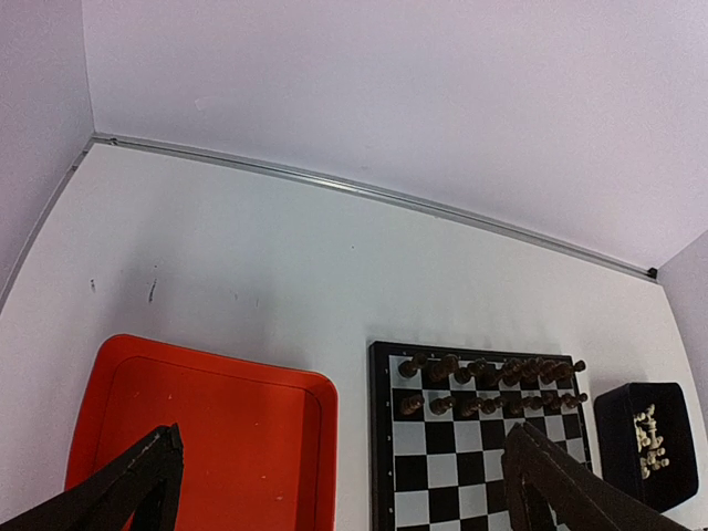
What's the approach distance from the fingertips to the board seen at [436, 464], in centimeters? around 13.0 cm
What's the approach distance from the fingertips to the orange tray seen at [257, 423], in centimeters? around 14.2 cm
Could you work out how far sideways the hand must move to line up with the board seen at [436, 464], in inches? 3.3 in right
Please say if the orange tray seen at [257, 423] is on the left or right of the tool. left
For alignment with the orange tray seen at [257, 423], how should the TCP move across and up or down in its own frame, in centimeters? 7.2 cm left and 16.0 cm down
